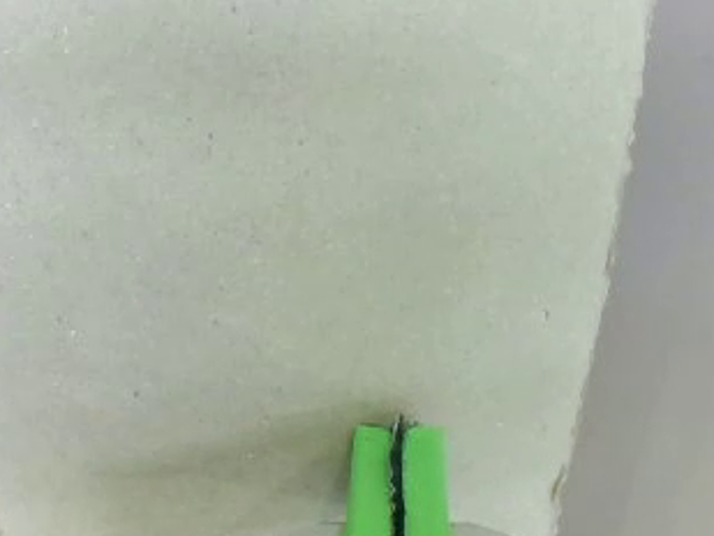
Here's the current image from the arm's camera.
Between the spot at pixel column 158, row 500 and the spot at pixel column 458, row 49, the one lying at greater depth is the spot at pixel column 158, row 500.
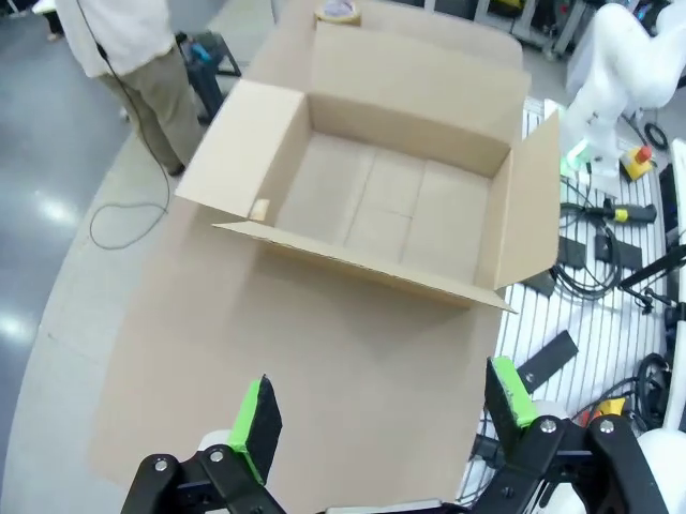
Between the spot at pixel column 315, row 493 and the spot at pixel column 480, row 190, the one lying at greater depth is the spot at pixel column 480, row 190.
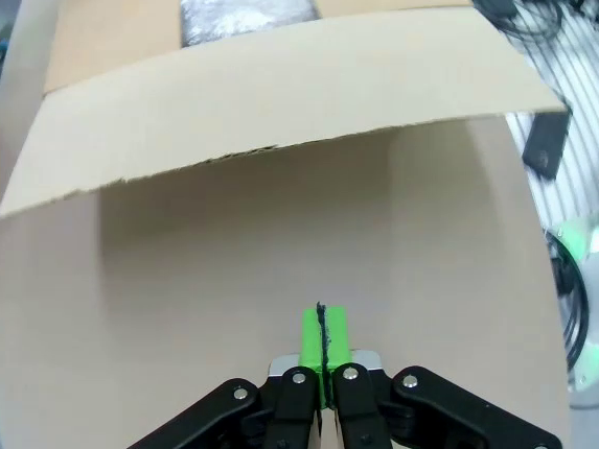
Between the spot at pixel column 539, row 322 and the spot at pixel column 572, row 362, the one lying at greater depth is the spot at pixel column 572, row 362.
